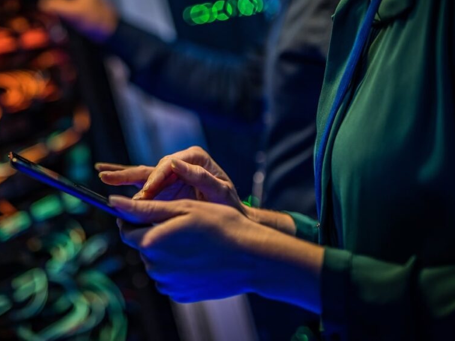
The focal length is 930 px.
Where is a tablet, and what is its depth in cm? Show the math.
Location: (65, 185)
Edge pixels: (9, 157), (139, 222)
Span in the image = √((139 − 9)² + (222 − 157)²) = 145 px
Physical span ≈ 17.0 cm
Distance from the camera = focal length × physical span ÷ span in the image = 930 × 17.0 ÷ 145 = 109.0 cm
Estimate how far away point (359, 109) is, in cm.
108.4
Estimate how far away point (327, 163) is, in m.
1.119
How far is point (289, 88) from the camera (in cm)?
159.5
